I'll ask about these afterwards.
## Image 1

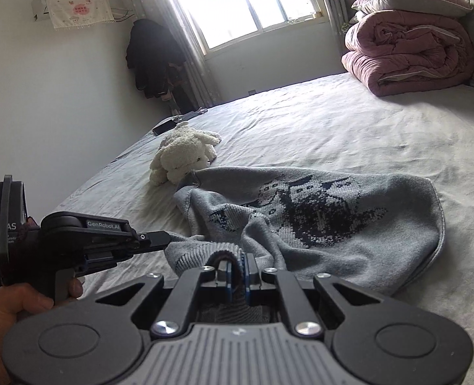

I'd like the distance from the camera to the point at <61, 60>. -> 148 centimeters
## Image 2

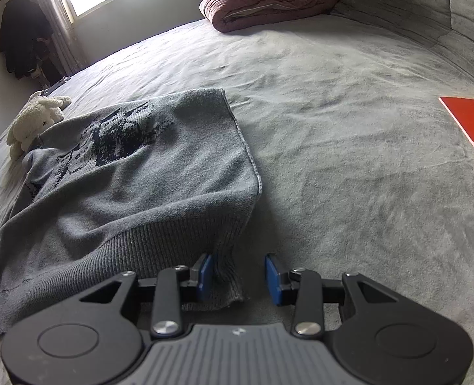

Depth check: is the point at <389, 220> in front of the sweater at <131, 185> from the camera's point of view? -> yes
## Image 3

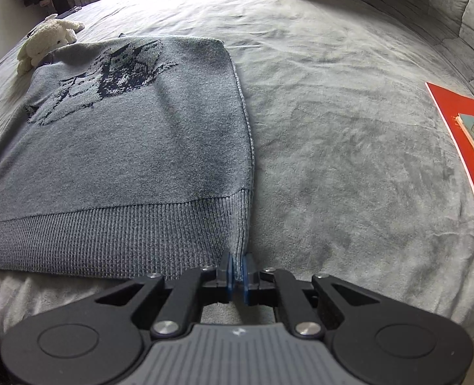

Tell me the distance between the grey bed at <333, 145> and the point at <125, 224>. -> 19 centimeters
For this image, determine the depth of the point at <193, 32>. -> 38 centimeters
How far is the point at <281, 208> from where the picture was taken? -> 18 centimeters
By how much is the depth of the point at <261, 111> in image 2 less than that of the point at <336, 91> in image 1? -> 58 centimeters
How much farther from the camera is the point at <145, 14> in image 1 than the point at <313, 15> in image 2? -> 145 centimeters
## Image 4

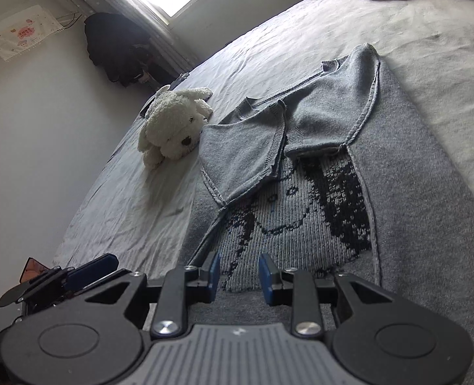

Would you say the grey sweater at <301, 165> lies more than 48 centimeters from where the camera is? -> no
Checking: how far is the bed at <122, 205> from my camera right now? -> 57 centimeters
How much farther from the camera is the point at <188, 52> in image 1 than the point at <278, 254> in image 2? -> 212 centimeters
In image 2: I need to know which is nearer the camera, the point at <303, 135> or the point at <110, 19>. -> the point at <303, 135>
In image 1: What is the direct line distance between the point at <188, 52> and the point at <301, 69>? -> 122 centimeters
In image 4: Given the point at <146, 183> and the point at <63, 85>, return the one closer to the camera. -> the point at <146, 183>
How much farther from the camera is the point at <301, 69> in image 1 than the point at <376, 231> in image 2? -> 202 centimeters
